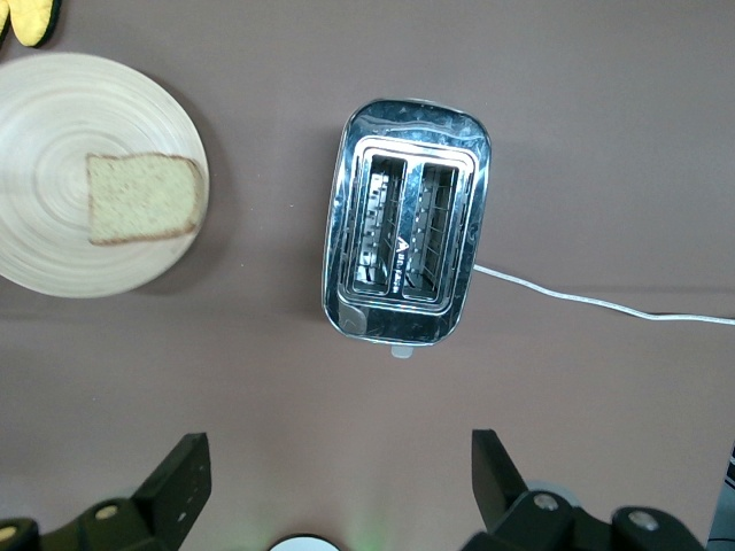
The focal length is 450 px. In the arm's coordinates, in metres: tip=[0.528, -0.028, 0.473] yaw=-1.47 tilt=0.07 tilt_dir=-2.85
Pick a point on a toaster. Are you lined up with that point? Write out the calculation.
Toaster: at (409, 188)
Going straight down, the gripper lands at: (353, 281)
Offset right in the picture ~ 0.058 m
Offset up in the picture ~ 0.094 m
Picture right, in the arm's axes = (cos(yaw), sin(yaw)) = (cos(-1.47), sin(-1.47)) = (0.101, -0.995)
Picture up, in the arm's axes = (-sin(yaw), cos(yaw)) = (0.995, 0.101)
Move = offset right * picture right + offset up * picture up = 0.058 * (0.101, -0.995) + 0.094 * (0.995, 0.101) = (0.099, -0.048) m
Goal = tip + move = (0.528, -0.028) + (0.099, -0.048) = (0.627, -0.076) m
Length of the move = sqrt(0.099**2 + (-0.048)**2) = 0.110 m
Lined up (within 0.02 m)? 0.110 >= 0.02, so no
